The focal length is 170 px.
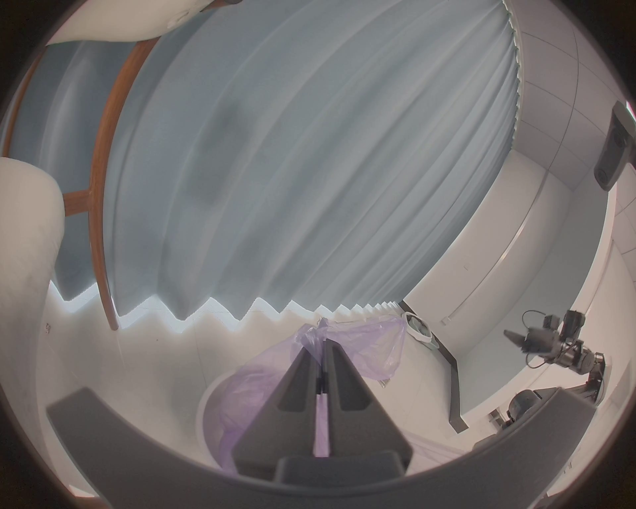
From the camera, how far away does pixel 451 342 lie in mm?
1716

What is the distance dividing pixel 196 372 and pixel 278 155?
0.62 metres

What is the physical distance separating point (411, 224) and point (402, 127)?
1.762 feet

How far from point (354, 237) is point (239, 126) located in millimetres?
573

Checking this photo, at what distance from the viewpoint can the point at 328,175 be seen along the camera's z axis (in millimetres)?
434

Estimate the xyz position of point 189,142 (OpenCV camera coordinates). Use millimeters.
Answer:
(-247, -216, 242)

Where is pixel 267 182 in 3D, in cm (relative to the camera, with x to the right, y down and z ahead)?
(-12.5, -17.8, 38.9)

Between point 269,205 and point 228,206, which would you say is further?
point 269,205

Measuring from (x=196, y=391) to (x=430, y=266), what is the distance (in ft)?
7.69

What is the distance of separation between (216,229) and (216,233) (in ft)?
0.04

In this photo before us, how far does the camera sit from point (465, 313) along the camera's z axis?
1.68m

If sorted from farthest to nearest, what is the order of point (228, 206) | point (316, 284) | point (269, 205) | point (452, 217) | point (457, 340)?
point (457, 340)
point (452, 217)
point (316, 284)
point (269, 205)
point (228, 206)

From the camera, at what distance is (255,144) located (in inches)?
11.86

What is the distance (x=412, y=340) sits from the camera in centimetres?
154.1

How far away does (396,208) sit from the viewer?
0.71 metres

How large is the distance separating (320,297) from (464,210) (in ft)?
5.30

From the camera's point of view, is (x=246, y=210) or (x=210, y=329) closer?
(x=246, y=210)

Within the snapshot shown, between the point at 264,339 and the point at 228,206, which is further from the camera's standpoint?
the point at 264,339

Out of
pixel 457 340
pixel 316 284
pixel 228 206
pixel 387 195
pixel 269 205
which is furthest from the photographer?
pixel 457 340

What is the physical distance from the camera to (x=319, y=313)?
96.7 centimetres

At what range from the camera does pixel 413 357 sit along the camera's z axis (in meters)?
1.25

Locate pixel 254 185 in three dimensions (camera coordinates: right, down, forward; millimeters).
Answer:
(-148, -162, 369)

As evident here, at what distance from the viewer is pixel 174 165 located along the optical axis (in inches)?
9.78
